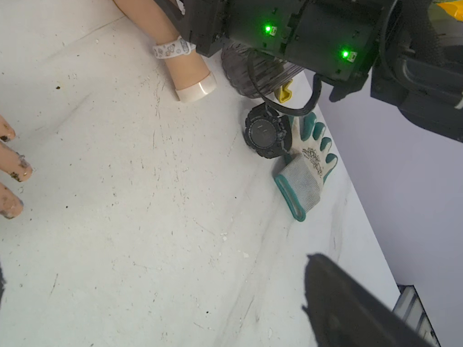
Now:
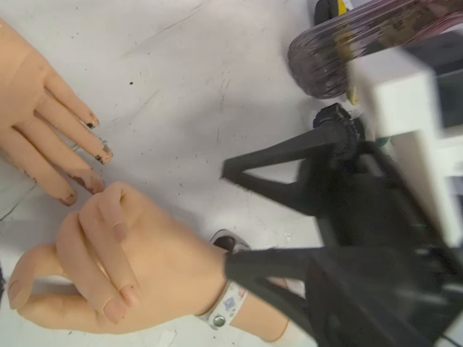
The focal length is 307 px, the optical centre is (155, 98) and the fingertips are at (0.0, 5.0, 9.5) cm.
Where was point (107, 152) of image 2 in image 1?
[25, 168]
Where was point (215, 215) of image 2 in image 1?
[152, 224]
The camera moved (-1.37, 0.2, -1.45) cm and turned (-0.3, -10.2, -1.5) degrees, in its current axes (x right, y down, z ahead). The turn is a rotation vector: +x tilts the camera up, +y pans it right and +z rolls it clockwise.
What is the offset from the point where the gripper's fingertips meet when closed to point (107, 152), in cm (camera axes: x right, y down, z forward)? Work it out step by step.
In image 1: (25, 168)
Lens distortion: small
With the camera's turn undone = (25, 168) rotated by (0.3, 10.2, 1.5) degrees = (84, 160)
Disparity in x = 84 - 107 = -23 px
Pixels from centre = 84 - 155 = -71 px
Depth = (focal length · move right - pixels from centre · move ahead) / disparity = (307 · (-1.37) - (-71) · (-1.45)) / (-23) = (-420.59 - 102.95) / (-23) = -523.54 / (-23) = 22.8 cm
Right of the camera ≈ -3.6 cm
Down from the camera ≈ 3.8 cm
From the fingertips = (right, down, depth) - fingertips = (-3.6, 3.8, 22.8) - (0.0, 5.0, 9.5) = (-3.6, -1.2, 13.3) cm
Between the fingers? no
